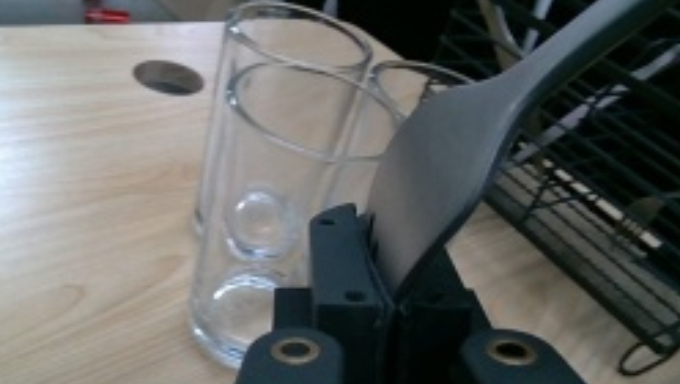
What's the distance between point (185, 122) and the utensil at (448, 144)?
31.3 centimetres
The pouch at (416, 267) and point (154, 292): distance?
pouch not found
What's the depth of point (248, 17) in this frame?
25.4 centimetres
